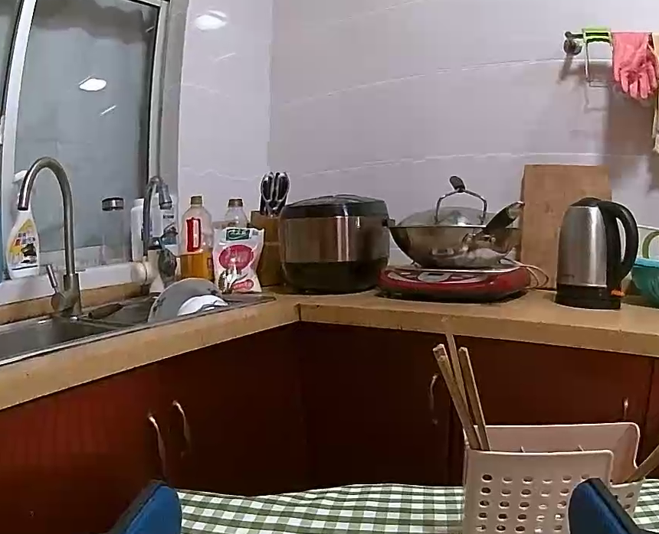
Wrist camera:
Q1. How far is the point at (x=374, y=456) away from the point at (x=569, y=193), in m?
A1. 0.869 metres

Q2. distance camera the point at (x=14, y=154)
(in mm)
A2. 1078 millimetres

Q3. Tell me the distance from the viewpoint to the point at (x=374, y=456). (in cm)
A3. 95.3 centimetres

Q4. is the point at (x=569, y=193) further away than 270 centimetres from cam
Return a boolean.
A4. false

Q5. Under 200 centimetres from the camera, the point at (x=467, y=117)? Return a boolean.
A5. true

